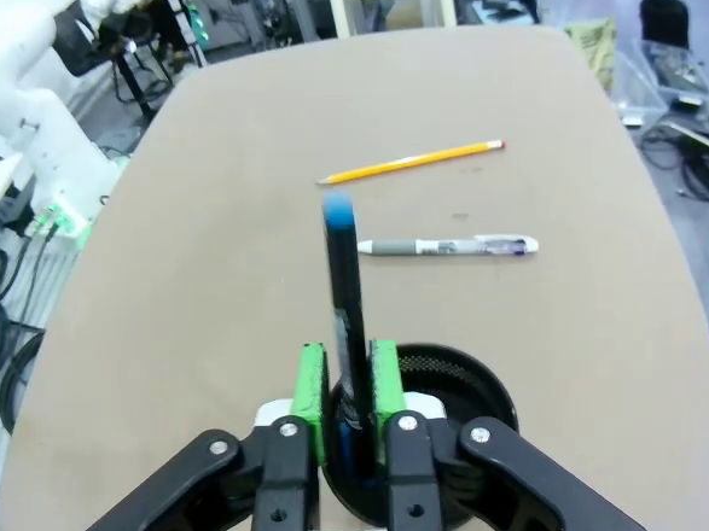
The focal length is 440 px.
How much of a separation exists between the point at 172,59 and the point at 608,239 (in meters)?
2.876

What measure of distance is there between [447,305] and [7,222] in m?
0.874

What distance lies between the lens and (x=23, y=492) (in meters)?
0.268

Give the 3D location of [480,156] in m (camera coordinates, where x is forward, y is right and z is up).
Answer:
(0.392, 0.118, 0.103)

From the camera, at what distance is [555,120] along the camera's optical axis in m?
0.405

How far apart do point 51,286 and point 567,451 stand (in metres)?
0.728

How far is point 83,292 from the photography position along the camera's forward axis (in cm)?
39.3

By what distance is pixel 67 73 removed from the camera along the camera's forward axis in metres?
2.574

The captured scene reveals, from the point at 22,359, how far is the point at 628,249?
767mm

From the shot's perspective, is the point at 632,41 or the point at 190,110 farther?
the point at 632,41

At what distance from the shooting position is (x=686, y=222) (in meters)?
1.322

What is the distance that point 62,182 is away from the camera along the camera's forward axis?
60.1 cm

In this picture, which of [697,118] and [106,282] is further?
[697,118]

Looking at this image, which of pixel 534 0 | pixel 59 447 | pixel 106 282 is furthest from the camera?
pixel 534 0

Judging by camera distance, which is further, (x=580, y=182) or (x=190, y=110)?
(x=190, y=110)

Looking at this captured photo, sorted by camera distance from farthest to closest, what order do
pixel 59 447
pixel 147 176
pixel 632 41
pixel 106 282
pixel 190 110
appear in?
pixel 632 41, pixel 190 110, pixel 147 176, pixel 106 282, pixel 59 447

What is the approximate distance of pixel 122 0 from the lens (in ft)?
6.008

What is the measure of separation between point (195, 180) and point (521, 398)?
39.0 centimetres

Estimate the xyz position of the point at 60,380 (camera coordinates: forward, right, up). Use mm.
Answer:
(333, -273, -107)

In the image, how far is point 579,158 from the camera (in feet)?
1.209

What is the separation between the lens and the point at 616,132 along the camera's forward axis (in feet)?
1.248

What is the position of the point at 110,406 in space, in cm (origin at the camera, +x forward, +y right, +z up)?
(30.9, -20.1, -11.6)

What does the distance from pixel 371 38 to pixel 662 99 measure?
1841 mm
